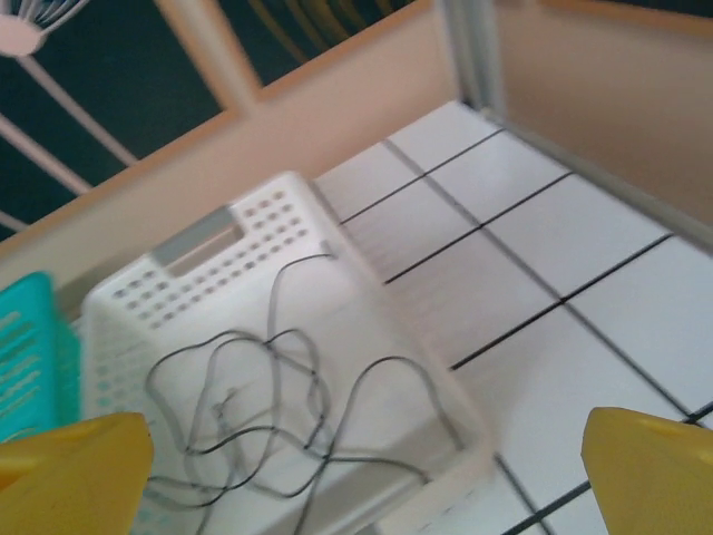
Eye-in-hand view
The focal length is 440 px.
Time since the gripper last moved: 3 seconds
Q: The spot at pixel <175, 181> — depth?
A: 46.9 cm
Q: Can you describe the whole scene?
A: A white plastic basket with a tangled dark cable in it sits on a surface of white tiles with dark grout lines. A teal plastic container is partly visible at the left, and a pale ledge or frame runs behind them. Yellow gripper fingers show at the lower left and right edges.
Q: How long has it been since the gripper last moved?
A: 3 seconds
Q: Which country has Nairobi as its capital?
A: Kenya
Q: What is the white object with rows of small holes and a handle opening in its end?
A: A plastic basket
